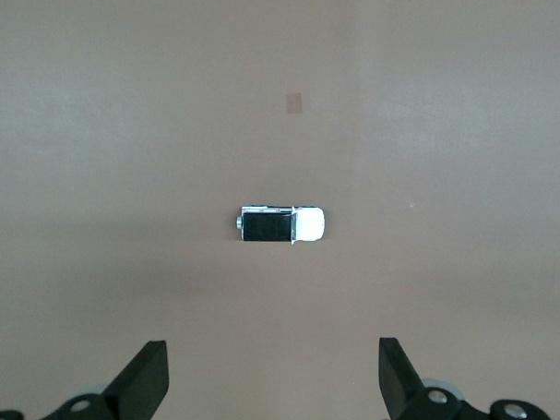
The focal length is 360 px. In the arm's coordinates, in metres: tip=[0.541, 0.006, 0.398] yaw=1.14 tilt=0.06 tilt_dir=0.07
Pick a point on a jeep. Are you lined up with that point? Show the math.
Jeep: at (281, 225)
Spot straight below the gripper: (283, 218)
Error right in the picture ≈ -0.003 m
Error up in the picture ≈ -0.010 m
Picture right, in the arm's axes = (cos(yaw), sin(yaw)) = (cos(1.14), sin(1.14)) = (0.418, 0.909)
Picture up, in the arm's axes = (-sin(yaw), cos(yaw)) = (-0.909, 0.418)
Move = error right · picture right + error up · picture up = -0.003 · (0.418, 0.909) + (-0.010) · (-0.909, 0.418) = (0.008, -0.007) m
Target = tip + move = (0.541, 0.006) + (0.008, -0.007) = (0.549, -0.001) m
Length of the move = √(0.008² + (-0.007)²) = 0.011 m
Lined up (within 0.02 m)? 0.011 < 0.02, so yes
